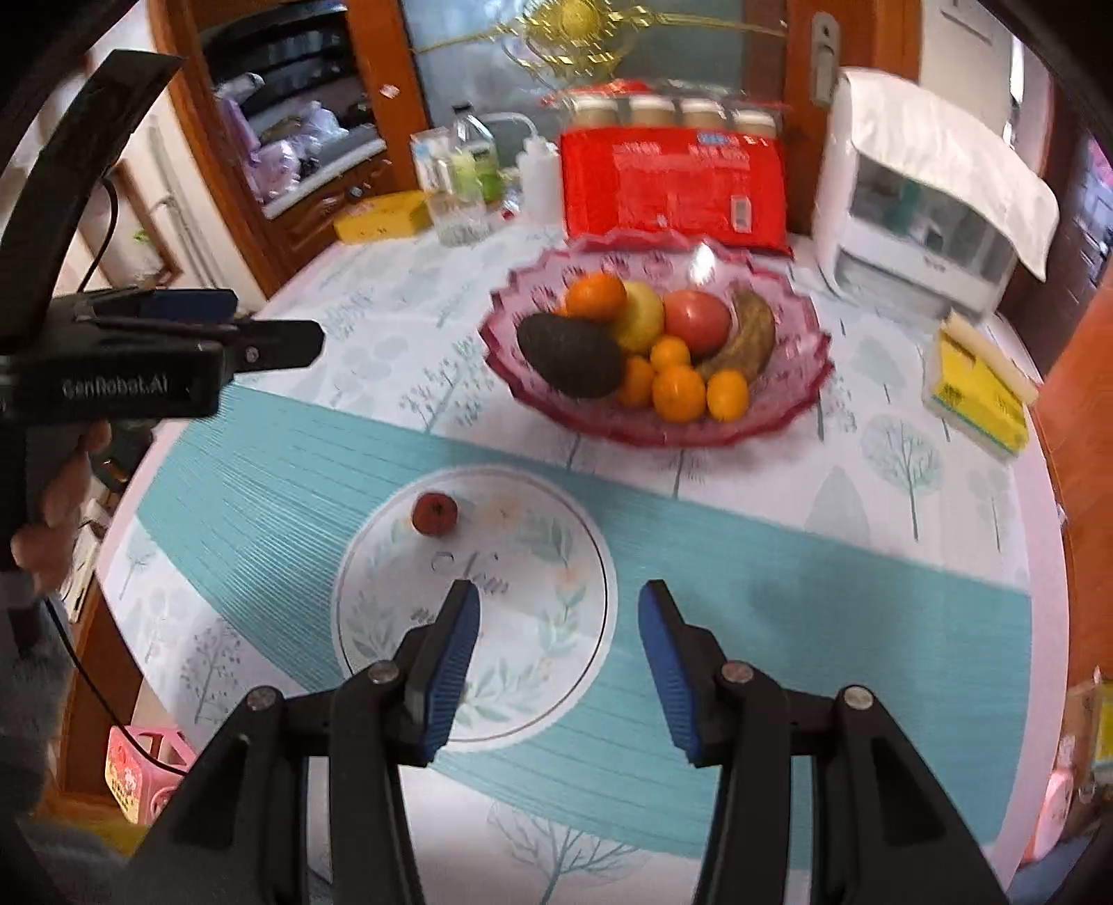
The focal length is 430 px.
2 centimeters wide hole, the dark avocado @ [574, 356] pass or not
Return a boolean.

false

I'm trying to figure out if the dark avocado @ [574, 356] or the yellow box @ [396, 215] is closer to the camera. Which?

the dark avocado

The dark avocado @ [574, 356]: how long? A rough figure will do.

approximately 7 centimeters

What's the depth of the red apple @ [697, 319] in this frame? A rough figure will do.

approximately 31 centimeters

